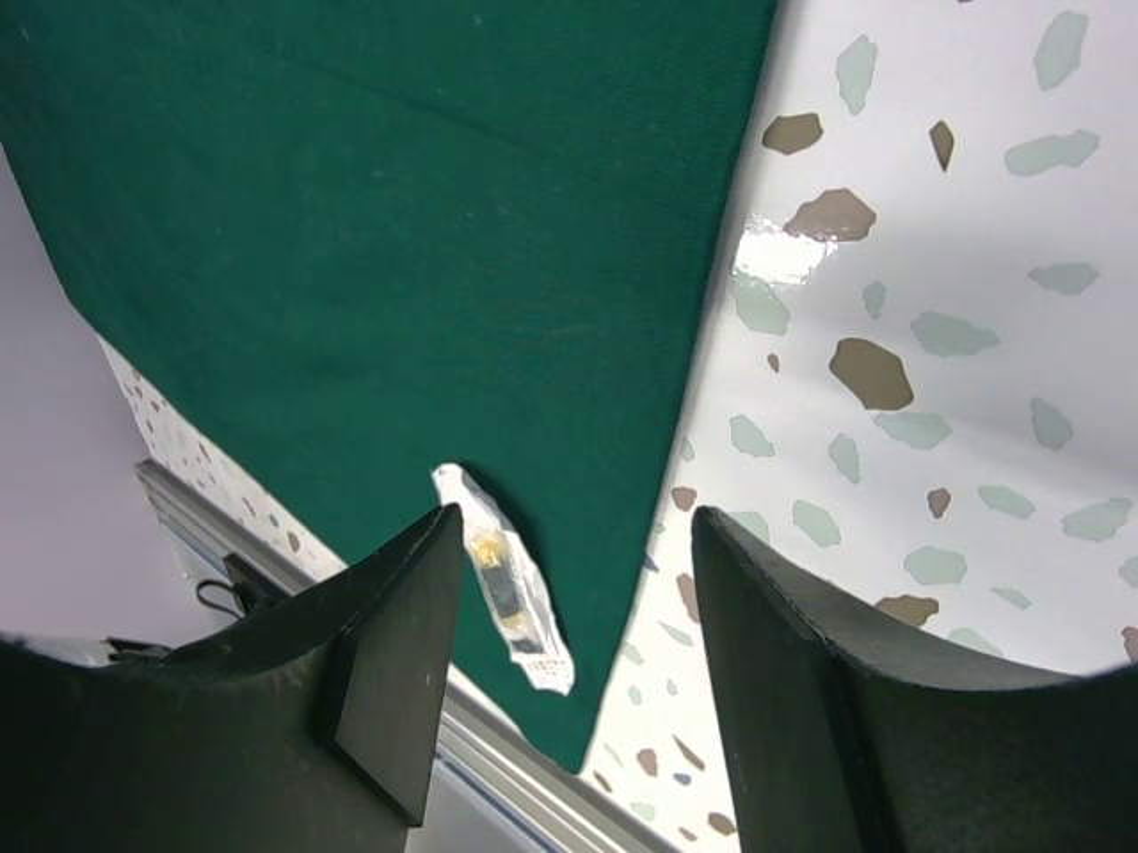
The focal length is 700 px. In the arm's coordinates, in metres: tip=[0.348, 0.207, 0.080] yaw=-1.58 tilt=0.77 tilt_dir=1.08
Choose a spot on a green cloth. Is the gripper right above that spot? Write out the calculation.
Green cloth: pixel (397, 239)
Going straight down, the gripper lands at: (742, 402)
Offset right in the picture ≈ -0.143 m
Offset up in the picture ≈ 0.021 m
Picture right, in the arm's axes = (cos(yaw), sin(yaw)) = (cos(-1.58), sin(-1.58)) = (-0.009, -1.000)
Picture up, in the arm's axes = (-sin(yaw), cos(yaw)) = (1.000, -0.009)
Move = offset right × picture right + offset up × picture up = -0.143 × (-0.009, -1.000) + 0.021 × (1.000, -0.009) = (0.022, 0.143) m
Target = tip + move = (0.348, 0.207) + (0.022, 0.143) = (0.370, 0.350) m
Length of the move = √(0.022² + 0.143²) = 0.145 m
Lined up (within 0.02 m)? 0.145 ≥ 0.02, so no
